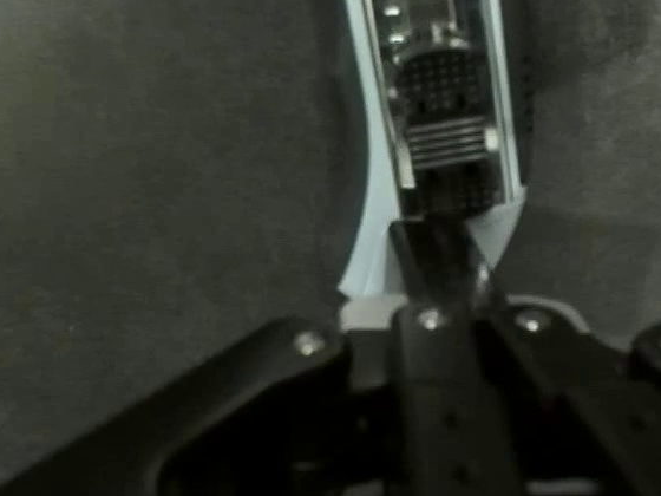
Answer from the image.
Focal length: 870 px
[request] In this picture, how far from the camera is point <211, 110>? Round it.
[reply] Approximately 0.18m.
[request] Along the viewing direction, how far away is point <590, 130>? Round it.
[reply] Approximately 0.18m.
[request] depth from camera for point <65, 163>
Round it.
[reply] Approximately 0.19m.
